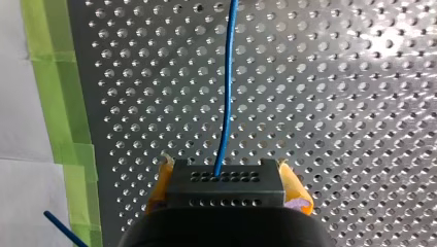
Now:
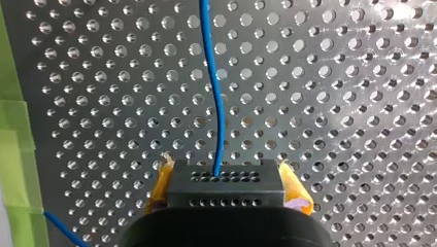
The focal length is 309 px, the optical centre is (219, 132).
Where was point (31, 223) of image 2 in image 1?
[89, 238]
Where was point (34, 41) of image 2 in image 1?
[103, 101]
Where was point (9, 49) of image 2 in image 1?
[84, 107]
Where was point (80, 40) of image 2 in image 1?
[139, 101]
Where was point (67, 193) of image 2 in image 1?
[120, 214]
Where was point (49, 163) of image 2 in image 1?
[108, 191]
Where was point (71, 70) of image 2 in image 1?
[130, 122]
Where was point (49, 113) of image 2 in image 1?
[111, 154]
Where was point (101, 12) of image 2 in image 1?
[156, 82]
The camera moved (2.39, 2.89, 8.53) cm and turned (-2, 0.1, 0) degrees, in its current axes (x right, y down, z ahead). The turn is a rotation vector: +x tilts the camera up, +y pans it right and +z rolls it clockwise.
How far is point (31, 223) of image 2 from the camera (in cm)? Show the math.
Same point in image 1: (89, 238)
Lens distortion: small
Corrected for the turn = (89, 238) rotated by (2, -0.1, 0) degrees = (90, 226)
Parallax in x = 90 − 31 = 59 px
Pixels from centre = 90 − 219 = -129 px
Depth = (focal length × move right − pixels from centre × move ahead) / parallax = (309 × 2.39 − (-129) × 8.53) / 59 = (738.51 − (-1100.37)) / 59 = 1838.88 / 59 = 31.2 cm
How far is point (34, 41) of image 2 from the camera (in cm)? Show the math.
Same point in image 1: (103, 101)
Lens distortion: small
Corrected for the turn = (103, 101) rotated by (2, -0.1, 0) degrees = (102, 90)
Parallax in x = 102 − 34 = 68 px
Pixels from centre = 102 − 219 = -117 px
Depth = (focal length × move right − pixels from centre × move ahead) / parallax = (309 × 2.39 − (-117) × 8.53) / 68 = (738.51 − (-998.01)) / 68 = 1736.52 / 68 = 25.5 cm
